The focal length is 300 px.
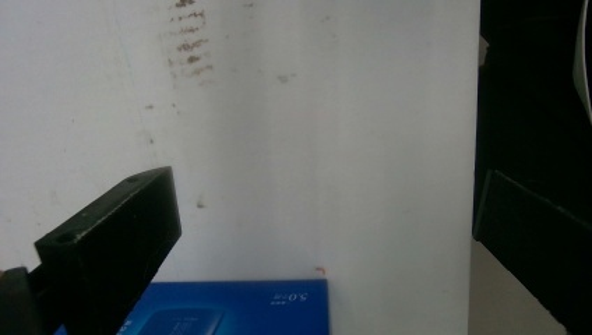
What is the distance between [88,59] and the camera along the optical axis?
27.0 cm

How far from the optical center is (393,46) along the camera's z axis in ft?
0.823

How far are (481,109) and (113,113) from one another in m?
0.411

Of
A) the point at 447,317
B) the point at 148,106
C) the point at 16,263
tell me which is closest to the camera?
the point at 148,106

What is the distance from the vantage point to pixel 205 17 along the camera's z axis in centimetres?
25.5

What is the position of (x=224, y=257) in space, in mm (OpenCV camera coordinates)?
(-74, 92, 310)

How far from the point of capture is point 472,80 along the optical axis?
0.253 metres

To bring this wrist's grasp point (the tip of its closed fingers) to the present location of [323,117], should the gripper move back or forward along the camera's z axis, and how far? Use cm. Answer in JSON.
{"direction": "forward", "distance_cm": 15.5}

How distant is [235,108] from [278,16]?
8.6 cm

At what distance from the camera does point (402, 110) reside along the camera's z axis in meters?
0.263

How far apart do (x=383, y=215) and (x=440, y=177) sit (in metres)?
0.062

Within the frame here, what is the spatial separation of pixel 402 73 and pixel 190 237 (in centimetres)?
25.4

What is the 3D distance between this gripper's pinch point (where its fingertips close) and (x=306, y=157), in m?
0.166

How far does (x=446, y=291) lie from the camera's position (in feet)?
0.990

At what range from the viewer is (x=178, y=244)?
0.310 meters

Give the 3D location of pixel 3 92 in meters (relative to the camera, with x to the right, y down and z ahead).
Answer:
(-0.275, -0.071, 0.284)

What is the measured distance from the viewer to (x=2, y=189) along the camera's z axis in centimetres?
30.9

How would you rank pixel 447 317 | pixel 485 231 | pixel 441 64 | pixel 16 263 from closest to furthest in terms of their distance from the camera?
1. pixel 485 231
2. pixel 441 64
3. pixel 447 317
4. pixel 16 263

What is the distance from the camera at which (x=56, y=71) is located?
0.903 ft

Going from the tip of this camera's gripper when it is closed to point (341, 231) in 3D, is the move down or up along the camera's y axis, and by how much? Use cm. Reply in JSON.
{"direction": "down", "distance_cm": 5.4}

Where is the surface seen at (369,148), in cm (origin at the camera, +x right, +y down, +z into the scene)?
(6.6, -1.7, 27.3)

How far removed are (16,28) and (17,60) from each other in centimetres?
2.7

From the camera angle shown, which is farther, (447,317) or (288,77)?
(447,317)

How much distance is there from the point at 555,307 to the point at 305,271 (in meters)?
0.254

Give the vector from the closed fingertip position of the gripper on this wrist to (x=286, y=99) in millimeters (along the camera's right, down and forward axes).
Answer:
(-18, -67, 154)

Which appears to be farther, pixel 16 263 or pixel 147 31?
pixel 16 263

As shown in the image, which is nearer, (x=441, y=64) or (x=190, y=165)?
(x=441, y=64)
